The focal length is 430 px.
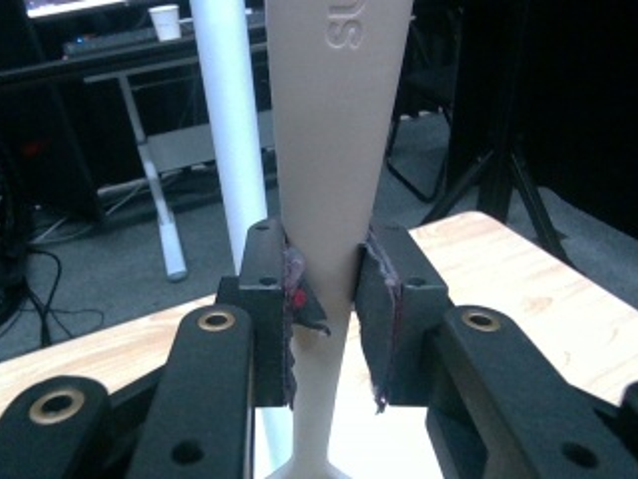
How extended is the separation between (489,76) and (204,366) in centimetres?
152.4

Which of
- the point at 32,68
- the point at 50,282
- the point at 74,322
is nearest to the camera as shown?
the point at 32,68

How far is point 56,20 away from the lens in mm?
1294

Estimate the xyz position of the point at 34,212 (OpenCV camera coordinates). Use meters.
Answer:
(-1.249, -0.119, 1.785)

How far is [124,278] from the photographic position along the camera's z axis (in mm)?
1442

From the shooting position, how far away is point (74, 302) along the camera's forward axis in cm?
135.1

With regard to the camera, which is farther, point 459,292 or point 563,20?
point 563,20

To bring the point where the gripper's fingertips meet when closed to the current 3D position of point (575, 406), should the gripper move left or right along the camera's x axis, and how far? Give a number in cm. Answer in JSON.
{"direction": "right", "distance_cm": 3.2}

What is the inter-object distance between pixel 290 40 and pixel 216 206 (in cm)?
178.7

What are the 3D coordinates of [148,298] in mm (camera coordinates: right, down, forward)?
(-553, 190, 1354)

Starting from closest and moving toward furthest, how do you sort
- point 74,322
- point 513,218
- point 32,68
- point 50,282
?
point 32,68
point 74,322
point 50,282
point 513,218

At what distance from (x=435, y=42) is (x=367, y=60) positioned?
2140 mm

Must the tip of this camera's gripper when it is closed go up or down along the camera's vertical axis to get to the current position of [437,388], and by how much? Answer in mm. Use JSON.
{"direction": "down", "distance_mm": 21}

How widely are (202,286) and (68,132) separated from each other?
695 millimetres

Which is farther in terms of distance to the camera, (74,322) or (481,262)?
(74,322)

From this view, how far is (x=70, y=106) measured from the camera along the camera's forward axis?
5.513 feet

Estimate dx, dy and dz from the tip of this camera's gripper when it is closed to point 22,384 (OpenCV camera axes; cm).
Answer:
(-31.2, 14.6, 31.2)

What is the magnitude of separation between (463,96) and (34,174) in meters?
1.629

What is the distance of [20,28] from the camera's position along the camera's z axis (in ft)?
3.890

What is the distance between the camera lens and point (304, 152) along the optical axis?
80 millimetres

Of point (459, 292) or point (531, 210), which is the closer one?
point (459, 292)

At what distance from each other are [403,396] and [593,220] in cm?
186.6

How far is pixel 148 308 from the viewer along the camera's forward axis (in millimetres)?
1321

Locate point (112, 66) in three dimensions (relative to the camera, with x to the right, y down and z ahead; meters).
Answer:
(-0.443, -0.371, 0.886)

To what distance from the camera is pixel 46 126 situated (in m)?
1.414

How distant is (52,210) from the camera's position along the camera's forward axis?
1748mm

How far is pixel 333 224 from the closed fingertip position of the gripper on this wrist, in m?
0.026
